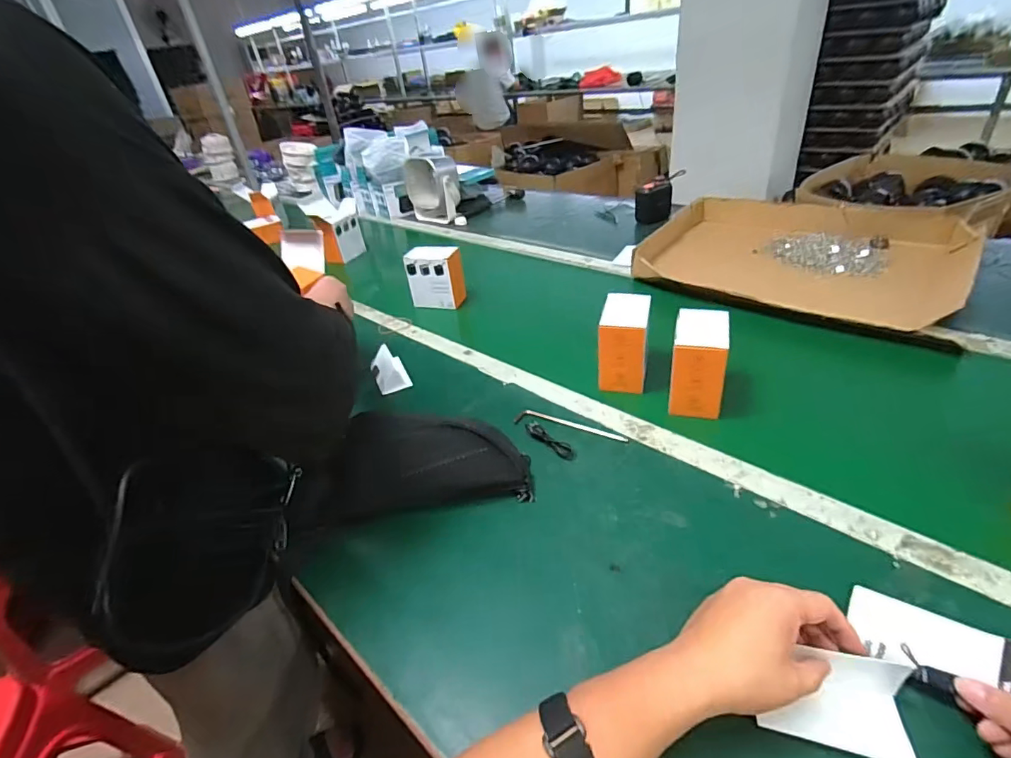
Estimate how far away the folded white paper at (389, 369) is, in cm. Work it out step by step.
Endpoints: (380, 345), (403, 390)
True span ≈ 8.4 cm
Span in pixels = √((403 - 380)² + (390 - 345)²) = 51 px
Focal length ≈ 490 px
Depth = focal length · true span / span in pixels = 490 · 8.4 / 51 = 80.7 cm
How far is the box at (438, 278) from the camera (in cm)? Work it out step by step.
Endpoints: (406, 276), (464, 276)
True span ≈ 12.0 cm
Span in pixels = 464 - 406 = 58 px
Depth = focal length · true span / span in pixels = 490 · 12.0 / 58 = 101.4 cm
